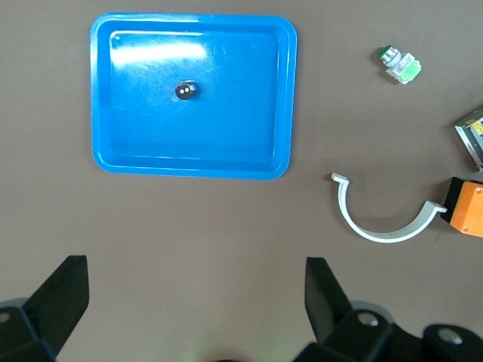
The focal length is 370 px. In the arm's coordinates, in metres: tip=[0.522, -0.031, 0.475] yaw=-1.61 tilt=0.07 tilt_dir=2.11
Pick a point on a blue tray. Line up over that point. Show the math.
Blue tray: pixel (192, 91)
Going straight down, the gripper lands at: (230, 139)
Gap right in the image ≈ -0.057 m
Gap up in the image ≈ 0.084 m
Image right, in the arm's axes = (cos(yaw), sin(yaw)) = (cos(-1.61), sin(-1.61)) = (-0.039, -0.999)
Image up, in the arm's axes = (-sin(yaw), cos(yaw)) = (0.999, -0.039)
Move = gap right * image right + gap up * image up = -0.057 * (-0.039, -0.999) + 0.084 * (0.999, -0.039) = (0.086, 0.054) m
Goal = tip + move = (0.522, -0.031) + (0.086, 0.054) = (0.608, 0.023) m
Distance to move = sqrt(0.086^2 + 0.054^2) = 0.102 m
Lined up before the move (within 0.02 m)? 0.102 >= 0.02, so no
